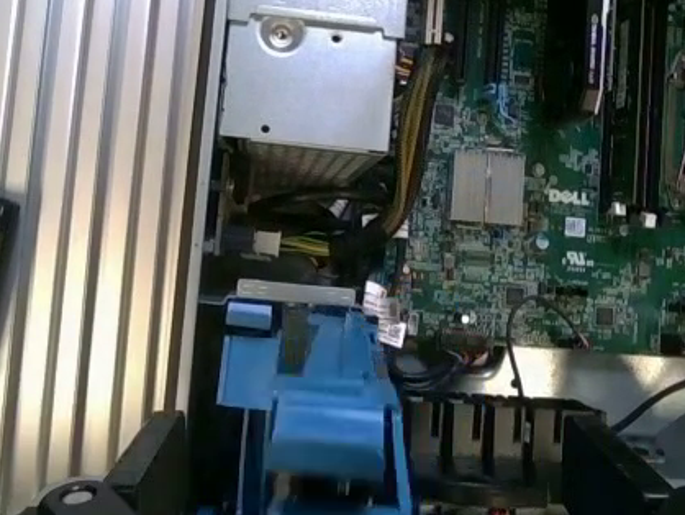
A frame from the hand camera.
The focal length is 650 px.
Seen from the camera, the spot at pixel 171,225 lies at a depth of 39.3 centimetres.
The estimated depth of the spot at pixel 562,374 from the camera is 40.7 centimetres.
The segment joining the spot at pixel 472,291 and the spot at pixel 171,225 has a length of 18.8 centimetres.
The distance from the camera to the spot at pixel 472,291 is 39.5 centimetres.
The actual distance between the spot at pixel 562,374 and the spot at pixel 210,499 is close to 23.1 centimetres.
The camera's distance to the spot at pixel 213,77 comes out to 22.7 centimetres.
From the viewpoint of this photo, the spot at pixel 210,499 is 28.4 centimetres away.
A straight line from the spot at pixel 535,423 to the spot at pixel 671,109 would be 22.7 centimetres long.
